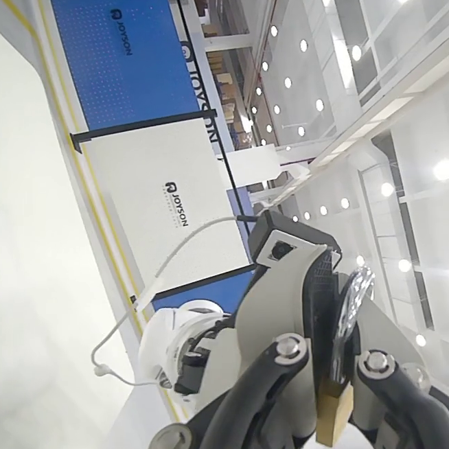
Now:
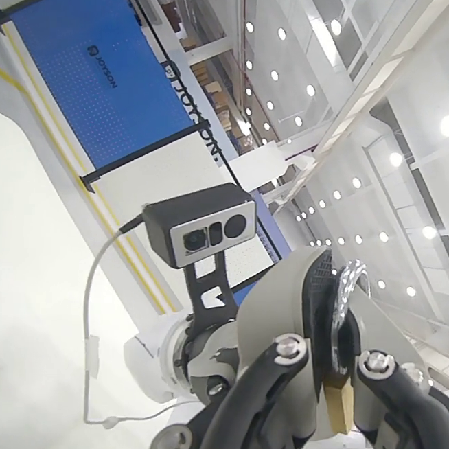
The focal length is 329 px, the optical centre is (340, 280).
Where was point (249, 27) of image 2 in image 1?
[273, 30]
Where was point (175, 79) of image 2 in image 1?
[190, 60]
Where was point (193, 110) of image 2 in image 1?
[201, 95]
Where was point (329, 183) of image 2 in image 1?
[318, 197]
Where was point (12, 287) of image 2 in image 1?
[3, 237]
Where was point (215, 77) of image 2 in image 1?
[229, 69]
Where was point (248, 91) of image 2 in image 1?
[258, 91]
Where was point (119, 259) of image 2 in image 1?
[92, 227]
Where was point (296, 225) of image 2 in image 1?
hidden
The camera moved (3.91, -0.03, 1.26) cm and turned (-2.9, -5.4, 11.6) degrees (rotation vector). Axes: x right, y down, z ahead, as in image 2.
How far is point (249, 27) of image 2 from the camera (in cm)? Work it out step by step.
In image 1: (273, 30)
Lens distortion: too large to triangulate
Depth ≈ 562.3 cm
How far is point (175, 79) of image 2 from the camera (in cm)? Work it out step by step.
In image 1: (190, 60)
Lens distortion: too large to triangulate
Depth ≈ 278.3 cm
